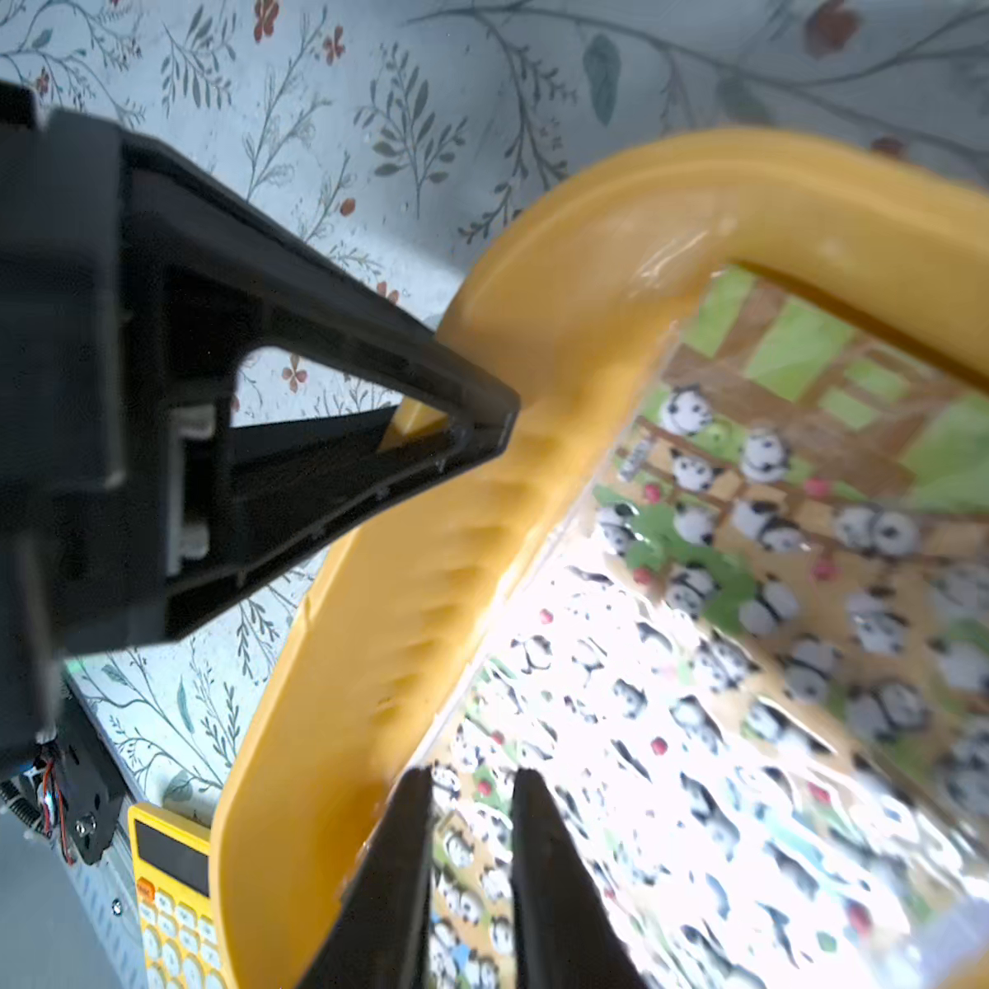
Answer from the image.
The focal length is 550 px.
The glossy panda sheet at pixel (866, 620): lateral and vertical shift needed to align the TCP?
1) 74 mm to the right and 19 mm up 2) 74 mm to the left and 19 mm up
1)
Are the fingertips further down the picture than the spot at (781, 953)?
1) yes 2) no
2)
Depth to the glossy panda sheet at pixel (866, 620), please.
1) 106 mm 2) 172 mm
1)
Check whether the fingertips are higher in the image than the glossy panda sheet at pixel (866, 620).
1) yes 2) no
2)
